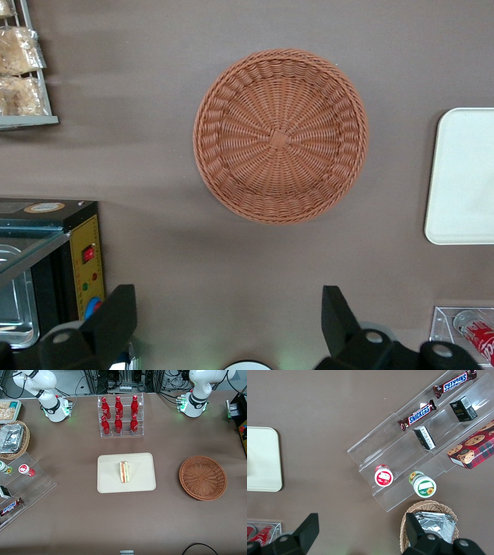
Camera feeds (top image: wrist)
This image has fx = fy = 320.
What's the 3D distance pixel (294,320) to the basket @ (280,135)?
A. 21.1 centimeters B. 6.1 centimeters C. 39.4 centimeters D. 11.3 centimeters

C. 39.4 centimeters

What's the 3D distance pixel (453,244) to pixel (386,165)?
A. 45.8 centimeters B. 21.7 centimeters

B. 21.7 centimeters

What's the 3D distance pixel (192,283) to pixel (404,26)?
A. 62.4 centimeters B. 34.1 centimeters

A. 62.4 centimeters

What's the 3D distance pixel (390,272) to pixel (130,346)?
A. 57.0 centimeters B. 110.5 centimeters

A. 57.0 centimeters

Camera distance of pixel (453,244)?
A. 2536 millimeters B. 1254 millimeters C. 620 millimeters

C. 620 millimeters

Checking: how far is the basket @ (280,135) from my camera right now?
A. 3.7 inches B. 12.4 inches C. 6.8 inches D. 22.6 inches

D. 22.6 inches

